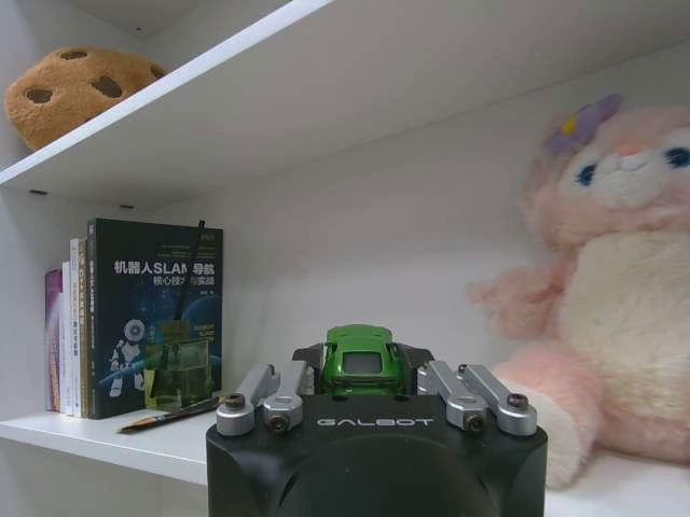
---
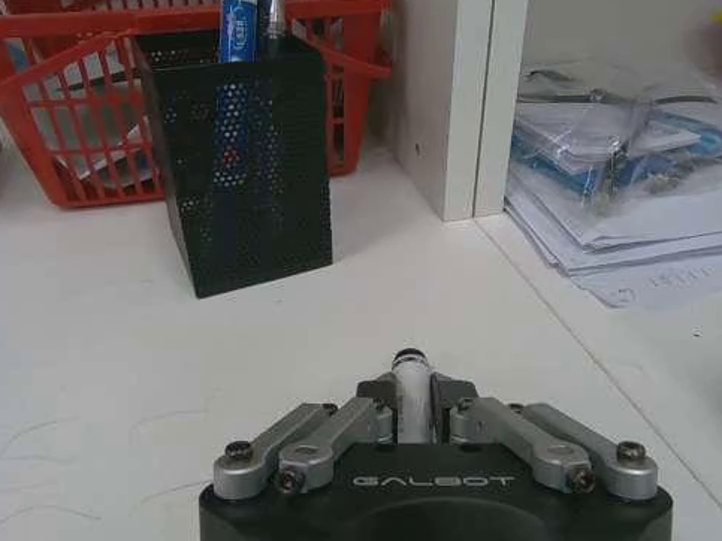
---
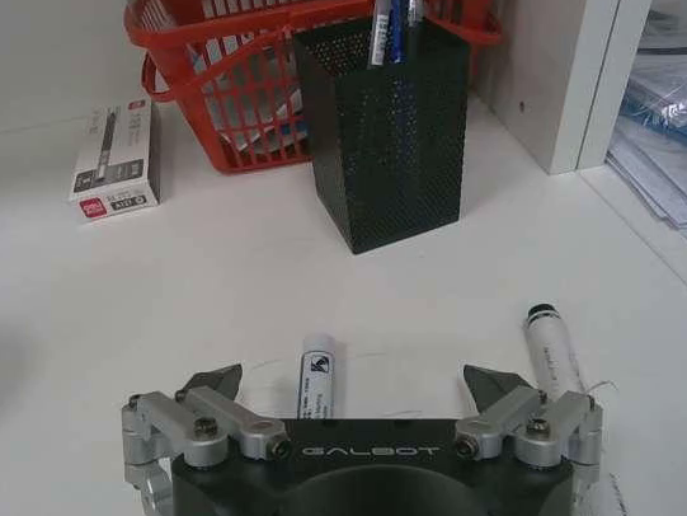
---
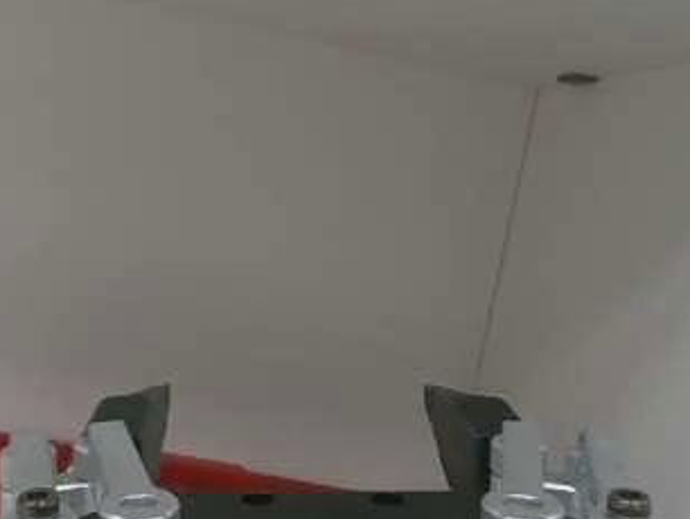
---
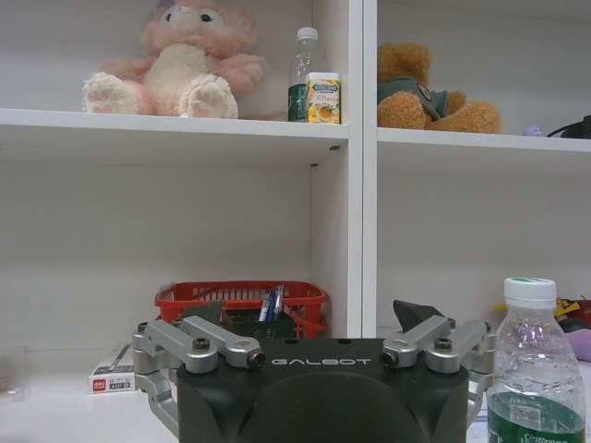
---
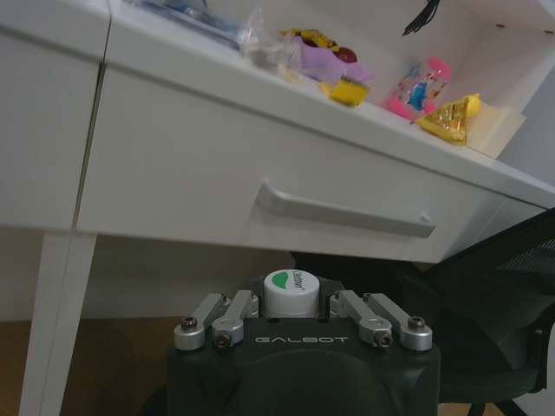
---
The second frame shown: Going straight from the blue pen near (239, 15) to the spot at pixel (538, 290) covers 19.4cm.
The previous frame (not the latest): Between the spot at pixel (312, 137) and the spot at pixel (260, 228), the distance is 26.8cm.
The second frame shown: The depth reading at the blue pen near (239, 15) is 27.3cm.
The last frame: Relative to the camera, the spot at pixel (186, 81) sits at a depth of 22.6cm.
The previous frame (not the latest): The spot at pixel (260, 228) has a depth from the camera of 67.6cm.
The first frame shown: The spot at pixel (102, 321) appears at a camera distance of 53.8cm.
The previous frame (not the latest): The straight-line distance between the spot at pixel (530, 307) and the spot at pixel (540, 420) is 7.4cm.
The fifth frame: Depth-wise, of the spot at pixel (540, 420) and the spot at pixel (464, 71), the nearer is the spot at pixel (540, 420).
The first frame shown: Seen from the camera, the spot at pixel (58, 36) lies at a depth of 68.9cm.
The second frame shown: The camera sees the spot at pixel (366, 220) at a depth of 34.7cm.
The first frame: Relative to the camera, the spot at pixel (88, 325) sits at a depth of 54.0cm.
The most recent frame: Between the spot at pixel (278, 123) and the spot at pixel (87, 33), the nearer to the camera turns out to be the spot at pixel (87, 33).
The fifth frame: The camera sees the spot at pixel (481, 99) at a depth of 74.4cm.
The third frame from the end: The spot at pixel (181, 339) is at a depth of 42.2cm.
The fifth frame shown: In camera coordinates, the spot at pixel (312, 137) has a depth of 44.9cm.
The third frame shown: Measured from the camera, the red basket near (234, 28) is 28.5cm away.
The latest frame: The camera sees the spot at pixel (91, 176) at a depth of 24.1cm.
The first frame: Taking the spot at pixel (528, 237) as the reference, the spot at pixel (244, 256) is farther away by 22.7cm.
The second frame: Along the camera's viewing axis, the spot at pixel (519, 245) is 32.1cm out.
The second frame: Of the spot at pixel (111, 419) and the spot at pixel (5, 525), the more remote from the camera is the spot at pixel (111, 419).
